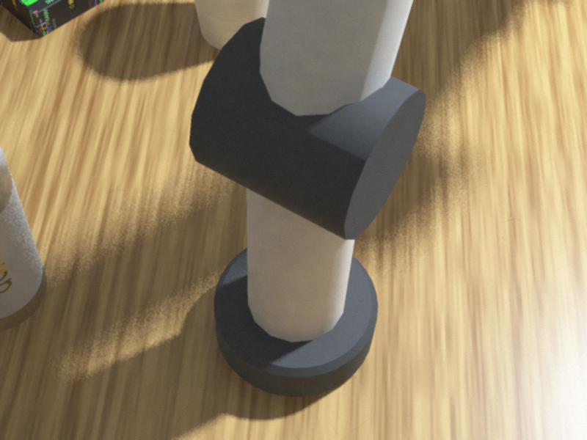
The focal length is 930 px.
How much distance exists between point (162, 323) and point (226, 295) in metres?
0.05

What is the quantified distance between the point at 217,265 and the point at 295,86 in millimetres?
248

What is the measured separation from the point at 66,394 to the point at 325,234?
0.685 ft

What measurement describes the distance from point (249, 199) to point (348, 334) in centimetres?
12.8

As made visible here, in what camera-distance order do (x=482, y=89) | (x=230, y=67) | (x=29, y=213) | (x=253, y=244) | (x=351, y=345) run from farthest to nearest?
(x=482, y=89)
(x=29, y=213)
(x=351, y=345)
(x=253, y=244)
(x=230, y=67)

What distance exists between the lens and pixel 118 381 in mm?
566

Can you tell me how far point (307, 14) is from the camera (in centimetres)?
37.0

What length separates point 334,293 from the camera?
516 mm

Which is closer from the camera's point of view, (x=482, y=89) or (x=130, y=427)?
(x=130, y=427)

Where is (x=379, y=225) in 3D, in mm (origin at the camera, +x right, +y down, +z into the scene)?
(59, 4, 640)

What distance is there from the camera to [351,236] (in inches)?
16.76

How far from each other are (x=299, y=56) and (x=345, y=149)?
0.04 meters

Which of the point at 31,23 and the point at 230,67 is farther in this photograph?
the point at 31,23

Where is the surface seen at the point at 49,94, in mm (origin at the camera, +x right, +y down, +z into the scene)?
(-183, -94, 698)

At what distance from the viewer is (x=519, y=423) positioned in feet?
1.83

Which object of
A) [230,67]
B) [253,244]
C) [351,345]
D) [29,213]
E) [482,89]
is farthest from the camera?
[482,89]

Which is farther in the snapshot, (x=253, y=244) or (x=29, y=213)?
(x=29, y=213)

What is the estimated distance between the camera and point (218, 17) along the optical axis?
69.7cm

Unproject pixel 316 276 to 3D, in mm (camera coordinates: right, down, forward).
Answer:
(12, 30, 489)

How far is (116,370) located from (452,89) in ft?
1.10

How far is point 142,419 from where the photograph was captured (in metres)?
0.55

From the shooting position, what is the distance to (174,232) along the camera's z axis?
0.63 metres

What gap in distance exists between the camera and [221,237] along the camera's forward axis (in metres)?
0.63
